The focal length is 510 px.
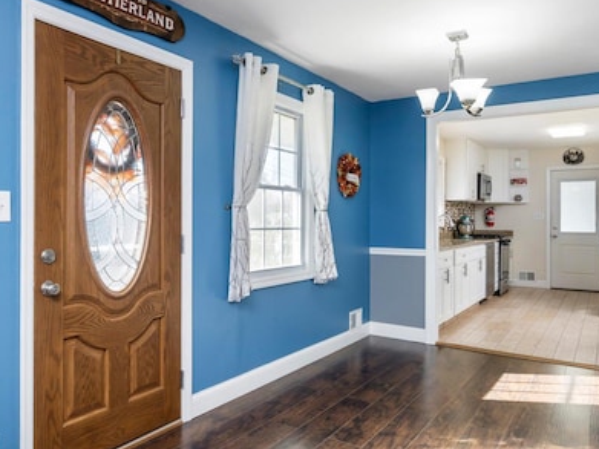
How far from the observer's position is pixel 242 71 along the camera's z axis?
3.34 meters

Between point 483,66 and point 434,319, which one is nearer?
point 483,66

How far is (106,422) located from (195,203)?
1.29 m

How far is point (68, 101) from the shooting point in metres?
2.27

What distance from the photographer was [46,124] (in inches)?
85.7

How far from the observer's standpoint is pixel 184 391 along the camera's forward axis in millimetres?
3008

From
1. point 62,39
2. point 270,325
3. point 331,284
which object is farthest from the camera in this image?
point 331,284

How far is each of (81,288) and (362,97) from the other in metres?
3.65

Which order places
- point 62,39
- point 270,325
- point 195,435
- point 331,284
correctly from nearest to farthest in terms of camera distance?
point 62,39 < point 195,435 < point 270,325 < point 331,284

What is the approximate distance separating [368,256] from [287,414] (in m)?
2.46

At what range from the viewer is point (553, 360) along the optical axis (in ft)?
14.9

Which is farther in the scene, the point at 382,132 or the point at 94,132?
the point at 382,132

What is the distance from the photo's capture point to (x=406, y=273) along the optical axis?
5190mm

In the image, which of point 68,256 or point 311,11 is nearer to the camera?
point 68,256

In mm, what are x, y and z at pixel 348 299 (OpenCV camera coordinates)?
(458, 719, 4967)

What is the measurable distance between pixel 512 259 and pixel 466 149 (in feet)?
8.97

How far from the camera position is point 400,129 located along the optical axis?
206 inches

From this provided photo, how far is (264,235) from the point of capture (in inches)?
153

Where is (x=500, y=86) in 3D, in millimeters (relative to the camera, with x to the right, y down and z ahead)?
(1797, -1247, 4730)

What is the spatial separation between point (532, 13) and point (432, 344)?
3.07m

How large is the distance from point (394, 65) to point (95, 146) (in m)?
2.57

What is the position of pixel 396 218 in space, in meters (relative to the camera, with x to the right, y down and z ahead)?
(0.96, -0.06, 5.26)

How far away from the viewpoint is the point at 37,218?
2155 mm
